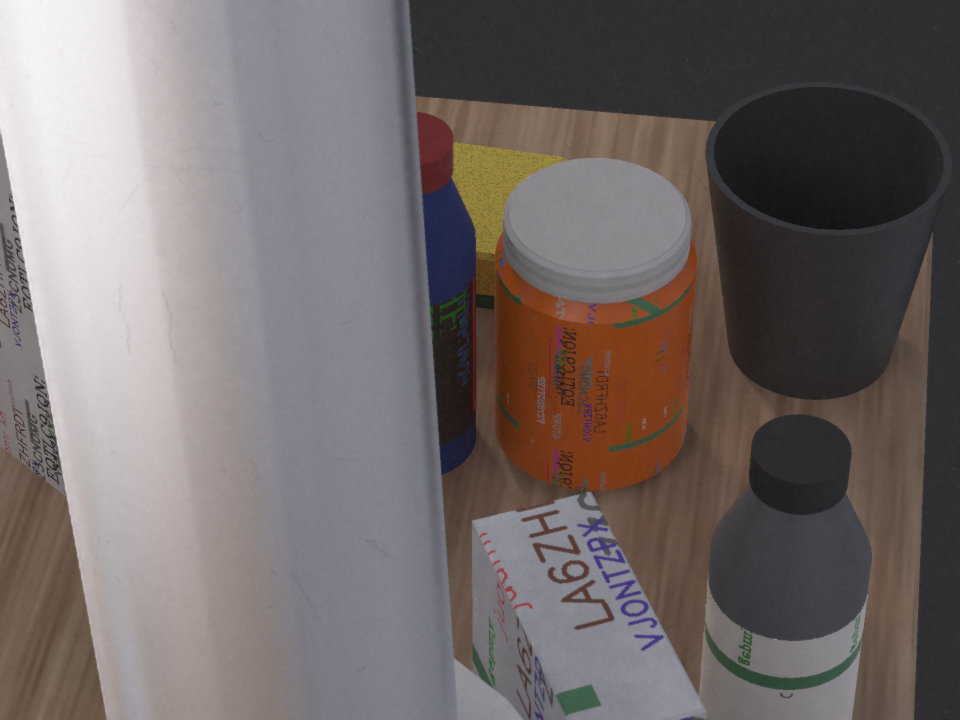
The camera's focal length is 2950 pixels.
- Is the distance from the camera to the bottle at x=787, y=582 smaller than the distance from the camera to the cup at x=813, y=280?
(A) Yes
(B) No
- A
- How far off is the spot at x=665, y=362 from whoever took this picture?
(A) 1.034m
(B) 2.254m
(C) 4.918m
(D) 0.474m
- A
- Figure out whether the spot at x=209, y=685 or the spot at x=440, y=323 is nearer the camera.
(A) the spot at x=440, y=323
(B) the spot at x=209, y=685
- B
